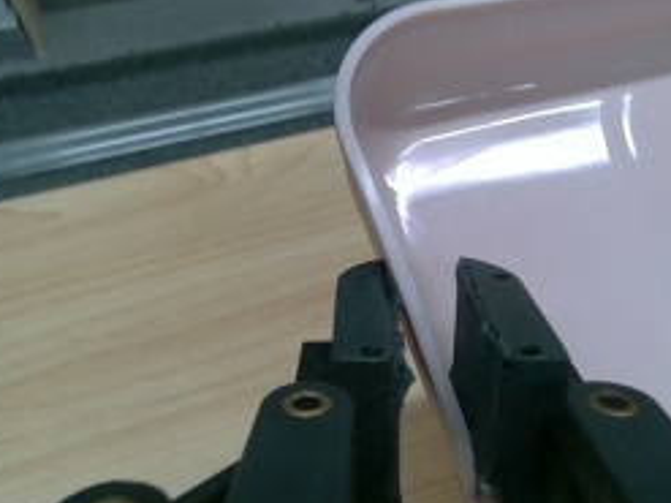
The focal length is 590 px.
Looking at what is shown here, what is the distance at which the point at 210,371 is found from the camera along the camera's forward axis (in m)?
0.250

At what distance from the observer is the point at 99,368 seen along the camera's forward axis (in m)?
0.250

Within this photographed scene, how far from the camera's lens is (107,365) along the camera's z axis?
0.251m

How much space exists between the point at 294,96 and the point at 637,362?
1.109 m

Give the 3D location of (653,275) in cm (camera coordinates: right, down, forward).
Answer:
(8.7, 0.7, 15.6)

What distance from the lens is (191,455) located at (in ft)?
0.752

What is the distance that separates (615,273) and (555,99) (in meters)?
0.054

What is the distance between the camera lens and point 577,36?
159 mm

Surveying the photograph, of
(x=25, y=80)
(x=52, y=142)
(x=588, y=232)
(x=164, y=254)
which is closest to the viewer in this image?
(x=588, y=232)

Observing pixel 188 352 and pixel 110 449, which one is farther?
pixel 188 352

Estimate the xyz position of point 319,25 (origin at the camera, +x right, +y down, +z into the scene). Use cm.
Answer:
(-3.5, -50.8, 135.7)

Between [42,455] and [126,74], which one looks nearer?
[42,455]

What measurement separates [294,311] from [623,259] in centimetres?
14.9

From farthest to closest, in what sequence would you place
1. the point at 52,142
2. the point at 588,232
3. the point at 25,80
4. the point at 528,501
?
the point at 25,80, the point at 52,142, the point at 588,232, the point at 528,501

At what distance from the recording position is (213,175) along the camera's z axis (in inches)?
12.33

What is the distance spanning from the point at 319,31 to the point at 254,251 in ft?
3.829

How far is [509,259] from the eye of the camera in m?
0.151

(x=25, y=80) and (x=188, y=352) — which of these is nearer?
(x=188, y=352)

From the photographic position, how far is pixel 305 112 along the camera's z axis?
1.168m

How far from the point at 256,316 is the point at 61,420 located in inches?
3.48

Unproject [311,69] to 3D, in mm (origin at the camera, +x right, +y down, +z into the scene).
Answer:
(-50, -384, 1267)

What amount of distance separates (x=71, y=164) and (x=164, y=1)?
51.6 centimetres

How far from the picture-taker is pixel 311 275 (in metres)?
0.278
